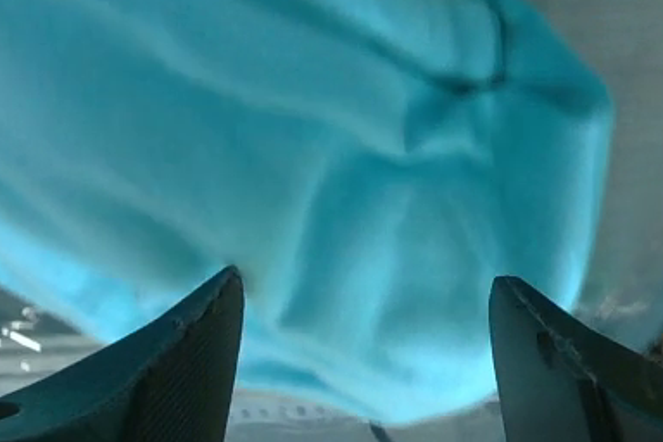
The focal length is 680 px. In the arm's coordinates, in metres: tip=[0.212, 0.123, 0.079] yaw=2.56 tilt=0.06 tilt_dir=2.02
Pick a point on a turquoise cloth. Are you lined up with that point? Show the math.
Turquoise cloth: at (140, 61)
Spot straight below the gripper: (366, 195)
Gap right in the picture ≈ -0.046 m
Gap up in the picture ≈ 0.036 m
Picture right, in the arm's axes = (cos(yaw), sin(yaw)) = (cos(2.56), sin(2.56)) = (-0.836, 0.549)
Picture up, in the arm's axes = (-sin(yaw), cos(yaw)) = (-0.549, -0.836)
Move = gap right × picture right + gap up × picture up = -0.046 × (-0.836, 0.549) + 0.036 × (-0.549, -0.836) = (0.019, -0.055) m
Target = tip + move = (0.212, 0.123) + (0.019, -0.055) = (0.231, 0.068) m
Length of the move = √(0.019² + (-0.055)²) = 0.058 m
Lined up (within 0.02 m)? 0.058 ≥ 0.02, so no
